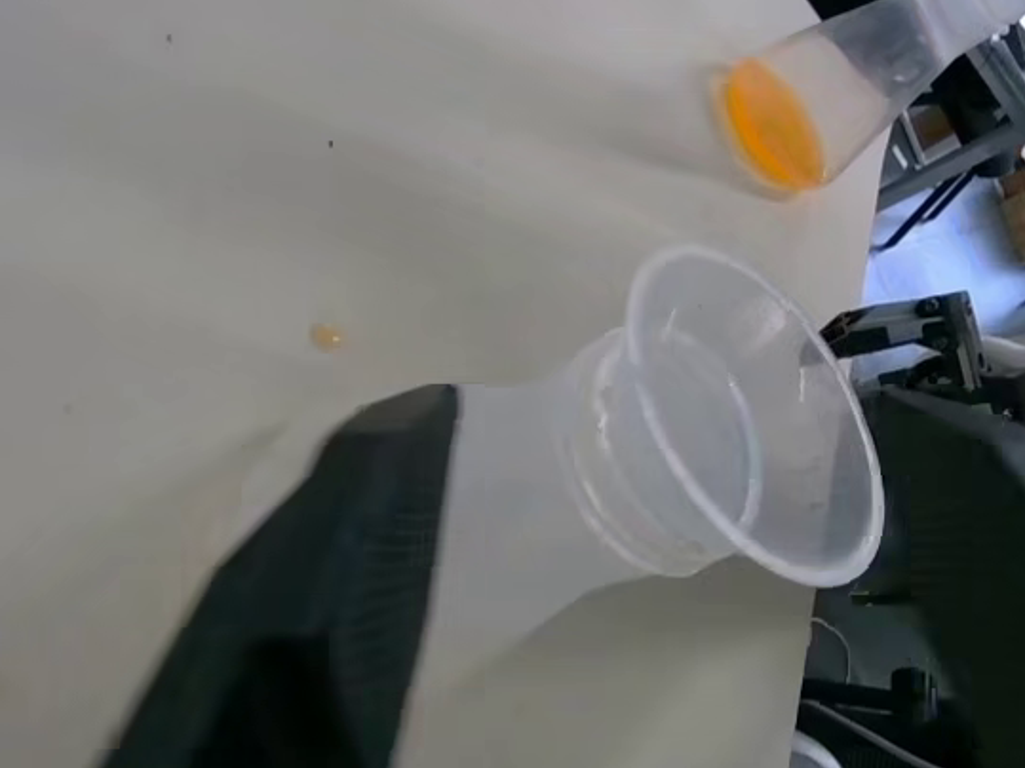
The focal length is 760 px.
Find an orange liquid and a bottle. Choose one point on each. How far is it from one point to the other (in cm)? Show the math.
Orange liquid: pixel (769, 124), depth ≈ 42.8 cm
Bottle: pixel (803, 105), depth ≈ 42.4 cm
Difference in the image plane ≈ 2.1 cm
Depth difference = 42.8 - 42.4 = 0.4 cm
Straight-line distance = sqrt(difference in the image plane^2 + depth difference^2) = sqrt(2.1^2 + 0.4^2) = 2.1 cm
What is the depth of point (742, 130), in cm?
43.2
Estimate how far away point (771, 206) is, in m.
0.426
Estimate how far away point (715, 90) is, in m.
0.432
